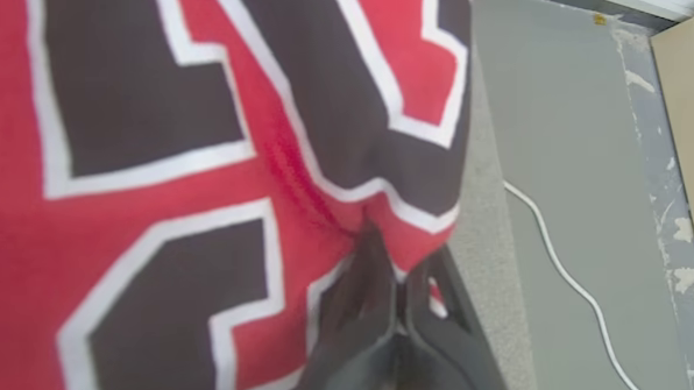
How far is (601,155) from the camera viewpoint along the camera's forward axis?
82.1 centimetres

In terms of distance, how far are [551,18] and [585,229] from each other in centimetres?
32.1

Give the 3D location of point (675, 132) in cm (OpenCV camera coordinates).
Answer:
(56.6, -11.1, 92.6)

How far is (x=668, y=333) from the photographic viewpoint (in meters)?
0.807

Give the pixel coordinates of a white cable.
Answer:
[602,326]

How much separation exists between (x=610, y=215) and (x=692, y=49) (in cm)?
34.6

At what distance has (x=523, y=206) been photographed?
0.724m

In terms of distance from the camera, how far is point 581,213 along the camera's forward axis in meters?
0.766

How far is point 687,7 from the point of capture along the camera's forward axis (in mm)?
873

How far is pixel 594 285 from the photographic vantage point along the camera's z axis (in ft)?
2.454

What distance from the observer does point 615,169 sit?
2.736 feet

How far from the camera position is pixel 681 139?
91.6cm

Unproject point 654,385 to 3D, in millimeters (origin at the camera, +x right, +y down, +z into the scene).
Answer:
(445, 276, 761)
